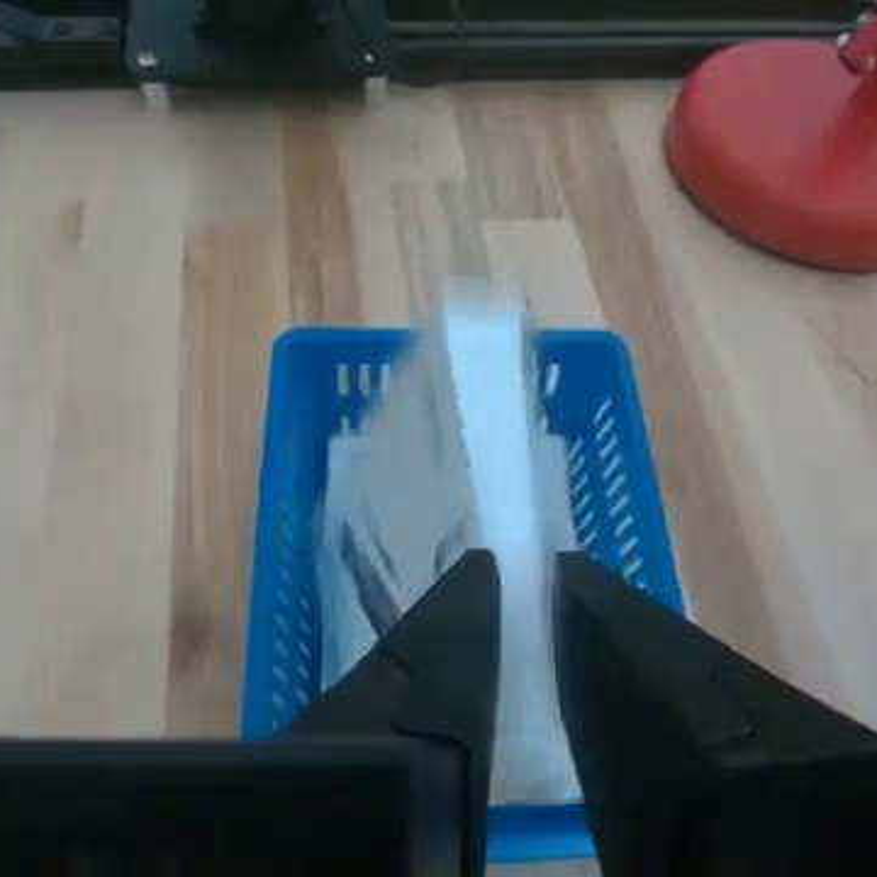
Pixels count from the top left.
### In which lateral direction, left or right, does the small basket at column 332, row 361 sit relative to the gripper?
left

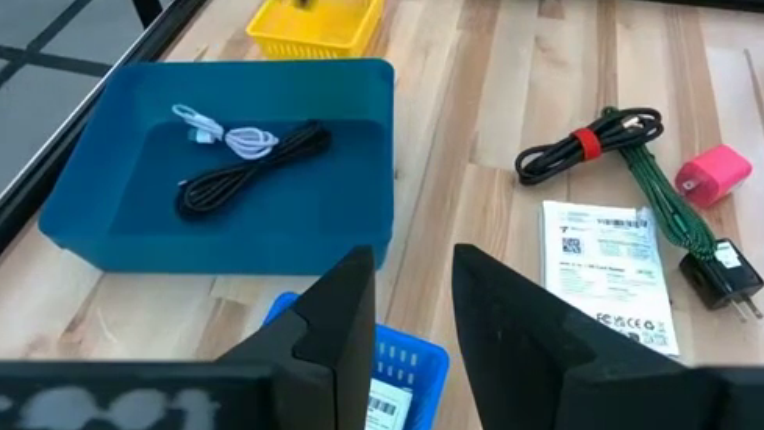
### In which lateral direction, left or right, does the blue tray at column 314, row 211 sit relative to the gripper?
left

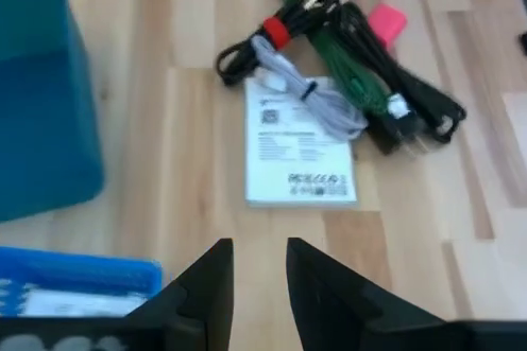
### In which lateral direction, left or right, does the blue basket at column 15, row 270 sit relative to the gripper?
left

